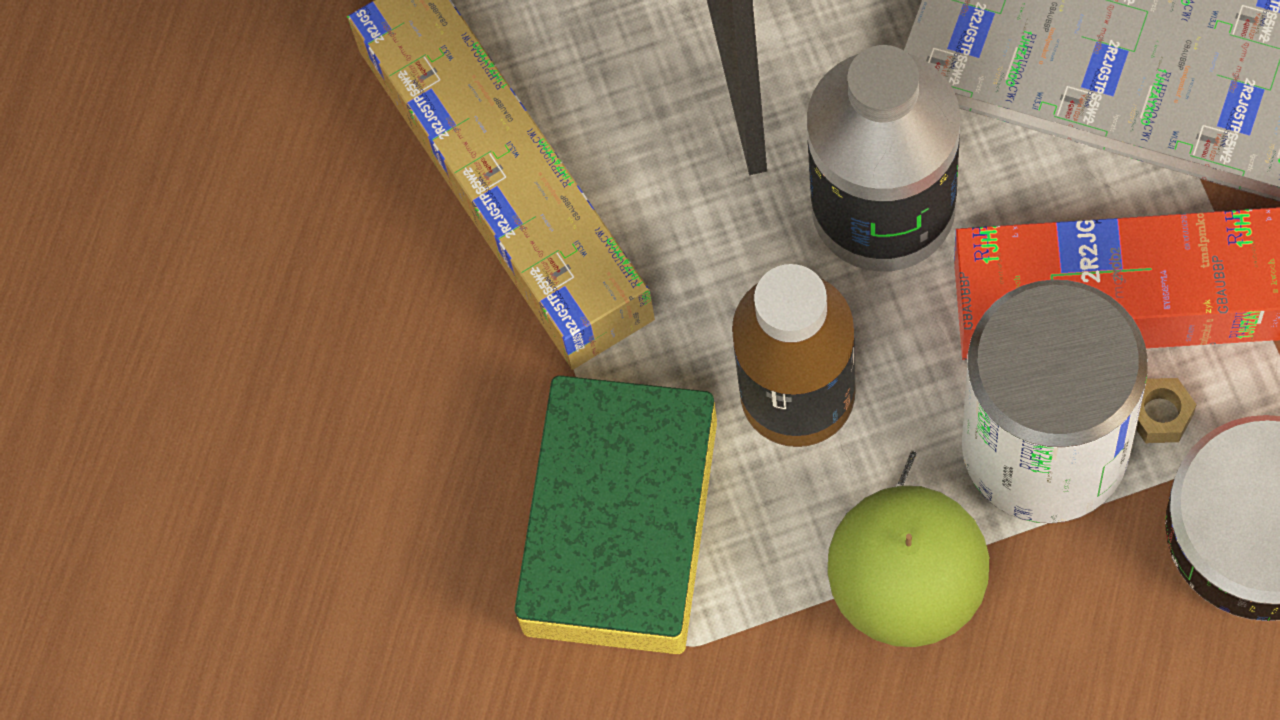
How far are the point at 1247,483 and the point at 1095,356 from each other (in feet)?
0.347

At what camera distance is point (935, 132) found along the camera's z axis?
4.366 ft

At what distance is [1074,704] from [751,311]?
0.726 ft

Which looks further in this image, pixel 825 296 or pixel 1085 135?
pixel 1085 135

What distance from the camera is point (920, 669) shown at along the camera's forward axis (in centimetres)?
135.4

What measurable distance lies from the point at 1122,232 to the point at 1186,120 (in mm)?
77

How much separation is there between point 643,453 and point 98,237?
289mm

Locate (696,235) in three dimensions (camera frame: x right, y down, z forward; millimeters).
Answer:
(26, -57, 1434)

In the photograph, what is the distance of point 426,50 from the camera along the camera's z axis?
1.435 meters

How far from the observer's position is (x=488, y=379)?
55.78 inches

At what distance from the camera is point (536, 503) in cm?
135.8

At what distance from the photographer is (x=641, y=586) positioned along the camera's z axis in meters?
1.341

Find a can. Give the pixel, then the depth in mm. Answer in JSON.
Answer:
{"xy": [1052, 400], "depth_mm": 1277}

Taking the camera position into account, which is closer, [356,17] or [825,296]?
[825,296]

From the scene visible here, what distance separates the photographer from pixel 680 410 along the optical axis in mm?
1368

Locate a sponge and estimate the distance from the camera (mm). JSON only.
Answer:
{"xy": [617, 514], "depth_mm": 1353}

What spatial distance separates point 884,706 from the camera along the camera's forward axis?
1.349 metres

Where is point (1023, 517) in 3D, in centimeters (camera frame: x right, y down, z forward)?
(16.8, 6.9, 136.6)
